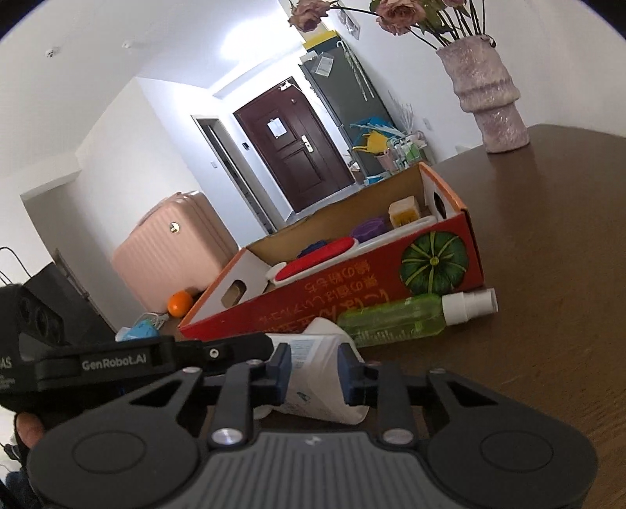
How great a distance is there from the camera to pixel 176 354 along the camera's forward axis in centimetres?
12.6

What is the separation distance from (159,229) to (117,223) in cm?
315.1

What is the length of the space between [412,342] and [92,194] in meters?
4.01

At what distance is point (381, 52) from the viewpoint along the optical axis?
150.3cm

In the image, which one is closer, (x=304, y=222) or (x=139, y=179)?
(x=304, y=222)

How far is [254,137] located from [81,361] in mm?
5059

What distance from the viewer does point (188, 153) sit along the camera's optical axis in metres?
2.68

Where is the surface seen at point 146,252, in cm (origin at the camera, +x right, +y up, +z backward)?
(-41.5, 7.6, -63.1)

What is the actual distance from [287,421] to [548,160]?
51.6cm

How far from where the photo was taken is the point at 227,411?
66mm

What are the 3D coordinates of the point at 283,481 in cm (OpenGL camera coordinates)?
(-0.6, -3.6, -4.3)

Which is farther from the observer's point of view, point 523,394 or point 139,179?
point 139,179

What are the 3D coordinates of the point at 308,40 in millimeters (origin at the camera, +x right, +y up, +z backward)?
(-78, 2930, -2609)

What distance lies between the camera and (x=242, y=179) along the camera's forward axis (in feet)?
12.71

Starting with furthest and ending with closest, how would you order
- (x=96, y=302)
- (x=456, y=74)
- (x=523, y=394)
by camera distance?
(x=96, y=302)
(x=456, y=74)
(x=523, y=394)

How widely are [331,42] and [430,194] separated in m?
3.11

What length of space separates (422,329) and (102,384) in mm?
204

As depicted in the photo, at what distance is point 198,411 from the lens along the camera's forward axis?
0.254 ft

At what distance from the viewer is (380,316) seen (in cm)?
21.7

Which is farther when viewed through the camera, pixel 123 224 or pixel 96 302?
pixel 96 302

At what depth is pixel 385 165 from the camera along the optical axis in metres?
2.60

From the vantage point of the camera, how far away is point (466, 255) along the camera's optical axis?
20.7 centimetres

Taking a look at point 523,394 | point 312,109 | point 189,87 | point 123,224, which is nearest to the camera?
point 523,394
